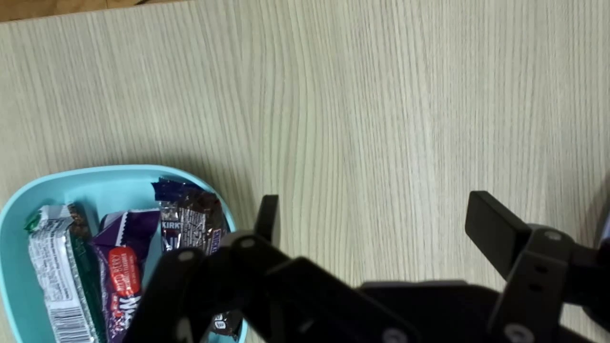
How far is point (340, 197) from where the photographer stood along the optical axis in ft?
0.941

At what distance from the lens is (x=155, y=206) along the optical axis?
0.931 feet

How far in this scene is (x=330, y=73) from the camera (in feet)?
0.889

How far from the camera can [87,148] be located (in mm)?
281

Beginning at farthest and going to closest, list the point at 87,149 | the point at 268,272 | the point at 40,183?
the point at 87,149 → the point at 40,183 → the point at 268,272

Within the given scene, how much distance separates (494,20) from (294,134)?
0.575 feet

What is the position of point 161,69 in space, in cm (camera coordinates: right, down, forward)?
(-11.4, -7.6, 27.1)

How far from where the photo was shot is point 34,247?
25.7 cm

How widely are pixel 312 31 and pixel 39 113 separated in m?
0.226

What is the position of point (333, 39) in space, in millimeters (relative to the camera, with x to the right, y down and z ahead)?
(19, -98, 267)

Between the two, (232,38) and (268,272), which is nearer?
(268,272)

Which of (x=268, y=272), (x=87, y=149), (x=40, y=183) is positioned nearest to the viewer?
(x=268, y=272)

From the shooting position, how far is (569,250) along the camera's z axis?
0.103 m

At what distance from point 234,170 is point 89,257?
130 mm

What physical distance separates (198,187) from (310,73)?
12.2cm

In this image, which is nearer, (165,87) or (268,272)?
(268,272)

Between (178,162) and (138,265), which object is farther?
(178,162)

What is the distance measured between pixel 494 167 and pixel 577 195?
0.244 feet

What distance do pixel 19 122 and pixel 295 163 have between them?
223mm

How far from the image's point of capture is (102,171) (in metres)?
0.252

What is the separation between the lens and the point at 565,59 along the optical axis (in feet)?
0.882

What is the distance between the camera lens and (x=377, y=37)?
266 millimetres

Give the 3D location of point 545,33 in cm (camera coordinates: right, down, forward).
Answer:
(18.1, -10.3, 26.6)
